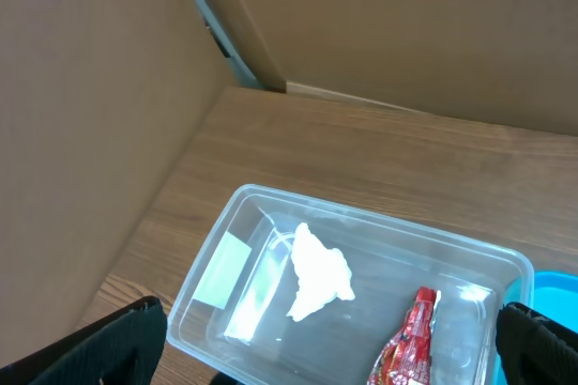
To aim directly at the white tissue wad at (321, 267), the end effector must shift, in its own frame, down.
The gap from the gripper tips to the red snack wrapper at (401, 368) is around 29.4 cm.
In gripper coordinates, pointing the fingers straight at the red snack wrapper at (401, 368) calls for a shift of 6.9 cm right and 23.5 cm down.
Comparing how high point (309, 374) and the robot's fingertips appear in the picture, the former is lower.
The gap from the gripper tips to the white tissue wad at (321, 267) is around 30.2 cm.
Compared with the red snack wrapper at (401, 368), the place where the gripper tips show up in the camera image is higher.
